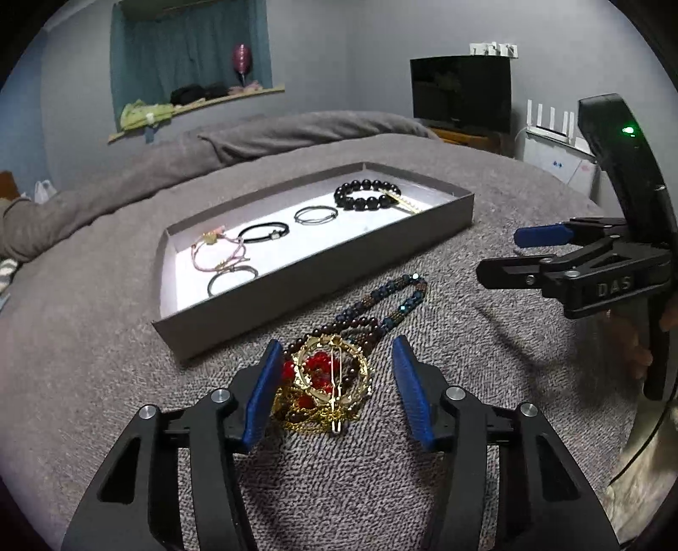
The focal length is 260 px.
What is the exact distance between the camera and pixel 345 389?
11.8 cm

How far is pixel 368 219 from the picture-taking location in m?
0.27

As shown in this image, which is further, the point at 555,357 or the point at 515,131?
the point at 515,131

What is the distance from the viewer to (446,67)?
1.05 metres

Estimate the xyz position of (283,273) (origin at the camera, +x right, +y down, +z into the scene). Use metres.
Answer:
(-0.033, -0.004, 0.151)

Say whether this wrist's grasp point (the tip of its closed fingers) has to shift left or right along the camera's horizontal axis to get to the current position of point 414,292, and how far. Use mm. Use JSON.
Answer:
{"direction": "right", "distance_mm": 50}

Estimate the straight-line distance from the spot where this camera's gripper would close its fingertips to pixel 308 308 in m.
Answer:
0.05

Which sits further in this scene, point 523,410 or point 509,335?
point 509,335

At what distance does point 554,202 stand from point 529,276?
34.8 cm

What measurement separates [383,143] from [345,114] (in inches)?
9.29

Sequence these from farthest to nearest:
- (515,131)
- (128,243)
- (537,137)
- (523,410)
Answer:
(515,131), (537,137), (128,243), (523,410)

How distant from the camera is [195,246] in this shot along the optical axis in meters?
0.26

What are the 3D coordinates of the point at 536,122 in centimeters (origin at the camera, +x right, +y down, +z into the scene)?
(100.0, -80.1, 85.5)

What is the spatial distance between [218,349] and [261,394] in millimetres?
87

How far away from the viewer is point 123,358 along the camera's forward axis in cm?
14.7

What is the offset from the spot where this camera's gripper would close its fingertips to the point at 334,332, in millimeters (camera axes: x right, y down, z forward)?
(-2, -4, 21)

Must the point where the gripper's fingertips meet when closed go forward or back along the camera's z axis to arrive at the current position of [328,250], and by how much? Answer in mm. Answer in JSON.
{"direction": "forward", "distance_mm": 30}

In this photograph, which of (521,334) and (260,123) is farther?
(260,123)

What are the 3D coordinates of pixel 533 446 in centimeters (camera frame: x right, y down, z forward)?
(5.3, 4.6, 4.6)

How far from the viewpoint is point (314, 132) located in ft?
2.37

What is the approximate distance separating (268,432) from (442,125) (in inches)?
69.19

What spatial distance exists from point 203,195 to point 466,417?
0.55 m

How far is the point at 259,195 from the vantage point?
303mm

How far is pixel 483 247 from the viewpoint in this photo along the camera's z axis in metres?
0.21

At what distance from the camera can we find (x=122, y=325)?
17.9 cm

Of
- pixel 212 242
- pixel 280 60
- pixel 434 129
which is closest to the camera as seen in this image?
pixel 212 242

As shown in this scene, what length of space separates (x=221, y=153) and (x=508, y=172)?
72.3 cm
